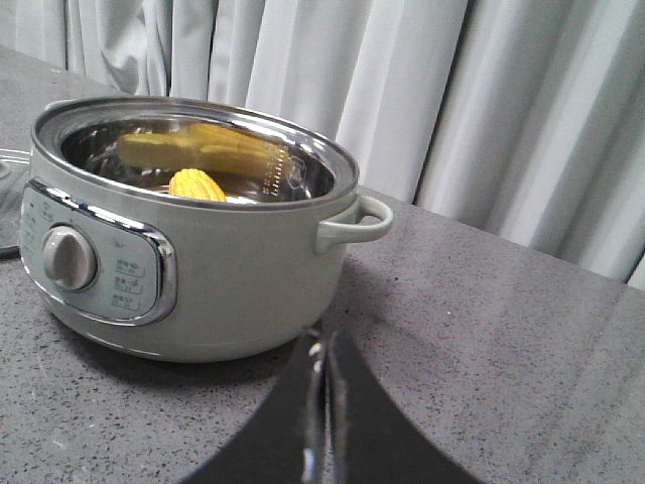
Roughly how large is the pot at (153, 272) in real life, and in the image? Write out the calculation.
Physical size ≈ 21.4 cm
Edges: (22, 209), (344, 253)
Apparent size = √((344 − 22)² + (253 − 209)²) = 325 px
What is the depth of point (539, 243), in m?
0.687
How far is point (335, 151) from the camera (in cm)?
44.1
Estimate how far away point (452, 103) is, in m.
0.687
